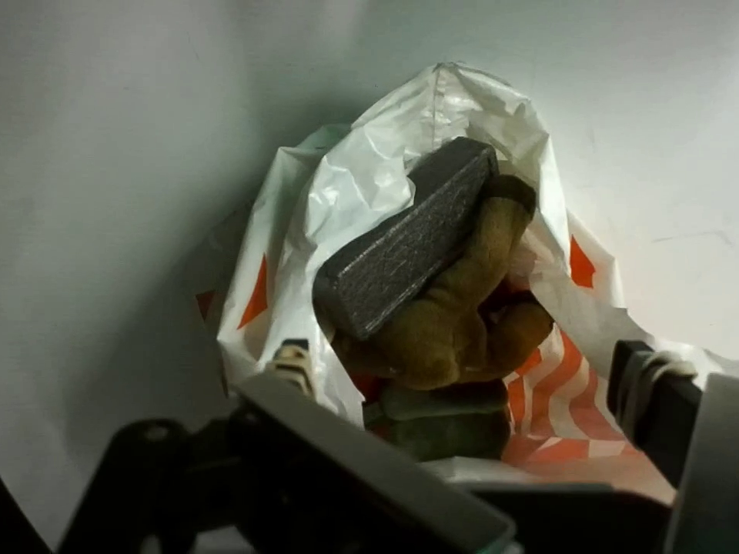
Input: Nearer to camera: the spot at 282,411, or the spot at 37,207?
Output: the spot at 282,411
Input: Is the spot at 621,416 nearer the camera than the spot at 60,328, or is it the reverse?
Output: the spot at 621,416
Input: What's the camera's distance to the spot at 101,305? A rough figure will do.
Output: approximately 54 centimeters
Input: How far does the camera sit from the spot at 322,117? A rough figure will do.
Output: approximately 39 centimeters
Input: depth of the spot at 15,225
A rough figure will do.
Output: approximately 55 centimeters
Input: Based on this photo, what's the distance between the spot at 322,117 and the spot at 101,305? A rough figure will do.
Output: approximately 30 centimeters
